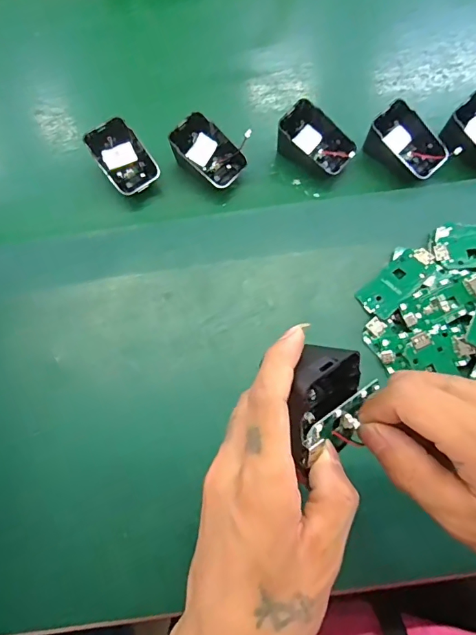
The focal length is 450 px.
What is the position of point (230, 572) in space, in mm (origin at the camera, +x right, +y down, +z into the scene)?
(-4, 110, 199)

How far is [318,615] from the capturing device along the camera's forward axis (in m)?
0.20

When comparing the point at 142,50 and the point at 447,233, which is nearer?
the point at 447,233

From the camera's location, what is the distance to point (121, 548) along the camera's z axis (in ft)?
1.03

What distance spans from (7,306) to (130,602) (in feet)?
0.79

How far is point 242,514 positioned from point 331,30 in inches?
24.63

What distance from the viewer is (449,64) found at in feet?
1.52

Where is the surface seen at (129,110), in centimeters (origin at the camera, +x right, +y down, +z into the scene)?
(-16.1, -30.6, 63.2)

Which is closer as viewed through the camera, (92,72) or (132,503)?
(132,503)

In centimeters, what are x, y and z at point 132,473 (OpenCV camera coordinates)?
(-7.9, 11.6, 33.4)

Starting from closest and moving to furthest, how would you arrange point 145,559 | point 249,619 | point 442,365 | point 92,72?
point 249,619, point 145,559, point 442,365, point 92,72

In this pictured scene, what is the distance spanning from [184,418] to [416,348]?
18.3 centimetres

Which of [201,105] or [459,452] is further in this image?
[201,105]

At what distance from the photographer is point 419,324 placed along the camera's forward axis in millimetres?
356

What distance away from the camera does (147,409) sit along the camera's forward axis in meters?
0.35

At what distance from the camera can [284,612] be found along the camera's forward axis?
0.20 meters

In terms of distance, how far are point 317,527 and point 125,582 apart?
170 mm

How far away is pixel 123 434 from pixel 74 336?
8.8cm

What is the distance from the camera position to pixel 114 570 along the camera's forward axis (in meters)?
0.31

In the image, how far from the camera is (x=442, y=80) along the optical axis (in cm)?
45.9

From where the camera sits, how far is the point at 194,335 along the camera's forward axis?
364mm

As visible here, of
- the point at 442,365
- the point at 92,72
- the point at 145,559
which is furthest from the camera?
the point at 92,72

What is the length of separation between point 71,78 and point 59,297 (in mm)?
397
